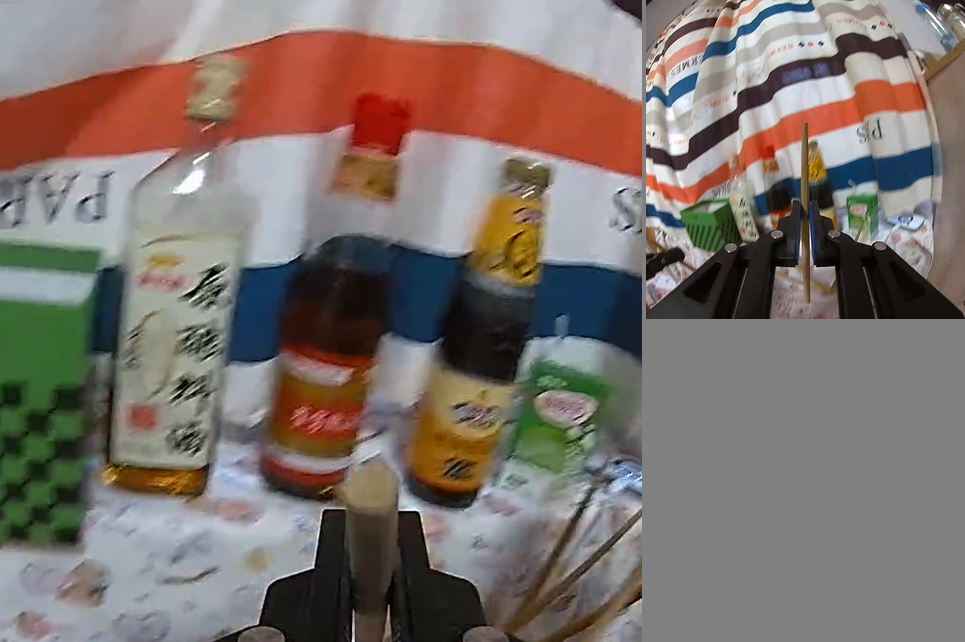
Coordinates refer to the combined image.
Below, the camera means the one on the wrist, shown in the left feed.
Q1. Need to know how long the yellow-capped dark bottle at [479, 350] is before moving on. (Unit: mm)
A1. Approximately 238 mm.

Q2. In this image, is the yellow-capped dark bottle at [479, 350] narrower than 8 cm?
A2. Yes.

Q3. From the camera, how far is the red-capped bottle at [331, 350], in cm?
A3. Approximately 34.3 cm.

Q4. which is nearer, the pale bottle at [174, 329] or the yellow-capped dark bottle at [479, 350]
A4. The pale bottle.

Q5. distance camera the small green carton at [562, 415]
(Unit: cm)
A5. Approximately 42.7 cm.

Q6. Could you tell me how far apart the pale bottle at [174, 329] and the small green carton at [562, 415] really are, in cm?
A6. Approximately 28.7 cm.

